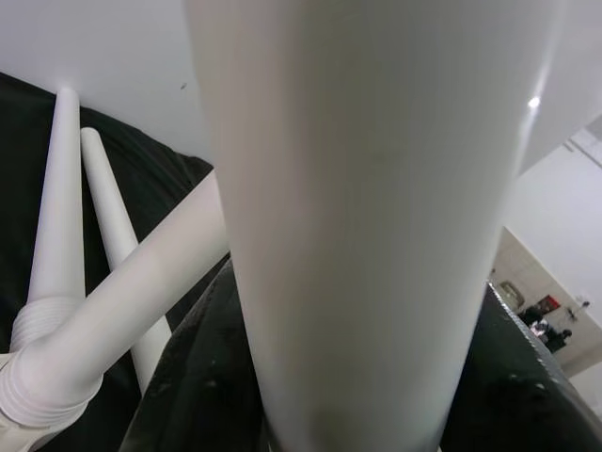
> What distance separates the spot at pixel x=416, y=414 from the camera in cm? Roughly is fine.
6cm
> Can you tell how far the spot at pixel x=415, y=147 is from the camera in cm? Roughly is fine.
5cm
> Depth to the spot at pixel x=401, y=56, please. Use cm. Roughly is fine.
4cm
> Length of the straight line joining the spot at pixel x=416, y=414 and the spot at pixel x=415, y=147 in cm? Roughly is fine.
4cm
